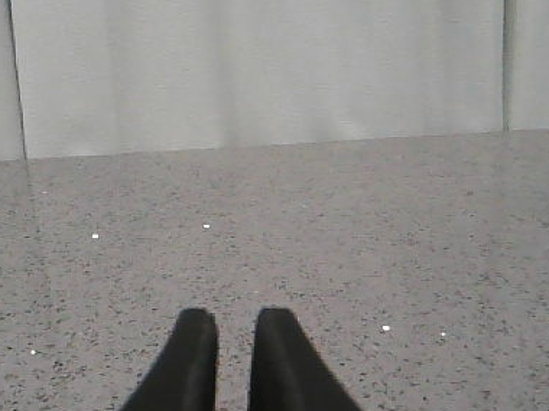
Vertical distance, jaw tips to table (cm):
11.3
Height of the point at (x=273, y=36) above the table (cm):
9.4
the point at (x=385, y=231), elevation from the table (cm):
0.0
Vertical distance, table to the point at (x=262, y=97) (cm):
3.8
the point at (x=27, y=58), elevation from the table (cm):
9.1
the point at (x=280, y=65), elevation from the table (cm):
6.8
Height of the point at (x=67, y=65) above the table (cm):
8.3
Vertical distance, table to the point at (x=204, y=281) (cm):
0.0
